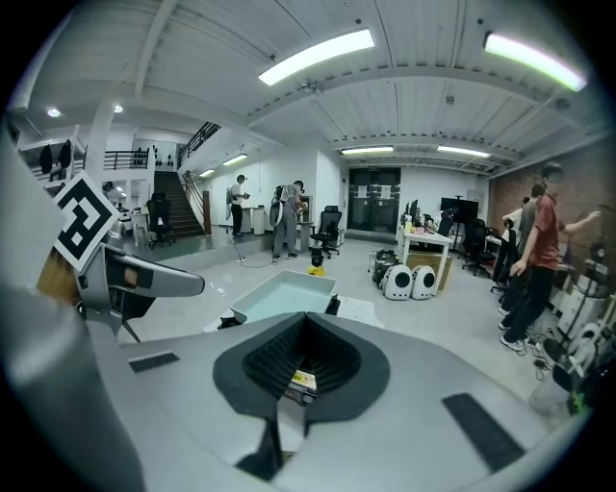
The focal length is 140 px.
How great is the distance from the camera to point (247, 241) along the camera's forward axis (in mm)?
2966

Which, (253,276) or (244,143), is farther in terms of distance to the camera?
(244,143)

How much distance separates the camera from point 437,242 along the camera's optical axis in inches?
53.13

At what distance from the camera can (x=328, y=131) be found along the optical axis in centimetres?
274.5

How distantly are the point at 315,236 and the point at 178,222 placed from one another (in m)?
3.952

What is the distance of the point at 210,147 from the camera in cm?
320.2

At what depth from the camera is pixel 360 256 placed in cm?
303.0

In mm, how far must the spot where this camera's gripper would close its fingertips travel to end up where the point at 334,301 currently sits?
269

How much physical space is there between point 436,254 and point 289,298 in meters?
2.059

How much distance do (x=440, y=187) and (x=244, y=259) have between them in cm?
546.4

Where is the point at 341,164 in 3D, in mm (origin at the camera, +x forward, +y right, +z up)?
(4066, 982, 2385)

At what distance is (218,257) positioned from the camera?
2.409 meters

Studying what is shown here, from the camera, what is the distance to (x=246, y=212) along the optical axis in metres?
3.978

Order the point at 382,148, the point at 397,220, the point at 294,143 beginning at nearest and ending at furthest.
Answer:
1. the point at 382,148
2. the point at 294,143
3. the point at 397,220

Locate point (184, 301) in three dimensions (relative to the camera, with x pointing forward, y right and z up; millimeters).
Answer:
(1318, -1447, -679)

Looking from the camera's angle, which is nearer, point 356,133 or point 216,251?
point 216,251

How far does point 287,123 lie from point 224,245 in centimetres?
273.6

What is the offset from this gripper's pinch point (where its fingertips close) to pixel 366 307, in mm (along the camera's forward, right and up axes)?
(223, 149, -108)

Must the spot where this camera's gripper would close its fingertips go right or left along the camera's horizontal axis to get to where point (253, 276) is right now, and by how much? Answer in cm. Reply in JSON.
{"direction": "left", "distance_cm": 82.3}

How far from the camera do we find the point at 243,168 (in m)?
4.141

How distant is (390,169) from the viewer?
3.990 m

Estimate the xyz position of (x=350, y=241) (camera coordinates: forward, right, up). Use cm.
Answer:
(441.1, 130.0, 4.0)

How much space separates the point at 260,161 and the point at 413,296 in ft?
15.035

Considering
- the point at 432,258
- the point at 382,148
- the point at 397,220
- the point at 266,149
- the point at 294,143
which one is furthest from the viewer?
the point at 397,220

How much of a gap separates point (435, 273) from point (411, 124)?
8.948 ft

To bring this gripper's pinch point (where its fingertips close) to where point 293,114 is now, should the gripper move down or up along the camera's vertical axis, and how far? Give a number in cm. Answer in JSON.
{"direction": "up", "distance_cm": 241.1}
